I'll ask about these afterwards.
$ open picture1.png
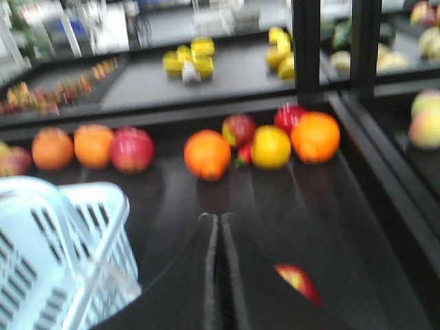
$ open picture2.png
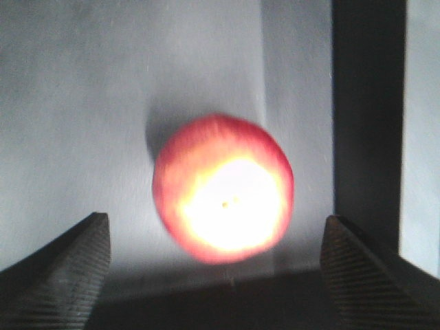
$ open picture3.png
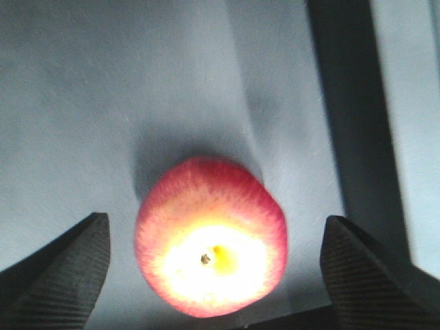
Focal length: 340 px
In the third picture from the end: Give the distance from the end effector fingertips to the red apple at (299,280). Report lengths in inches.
11.0
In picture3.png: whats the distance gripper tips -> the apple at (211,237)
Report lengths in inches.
0.8
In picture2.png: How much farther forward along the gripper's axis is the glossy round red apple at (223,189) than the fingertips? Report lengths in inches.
1.6
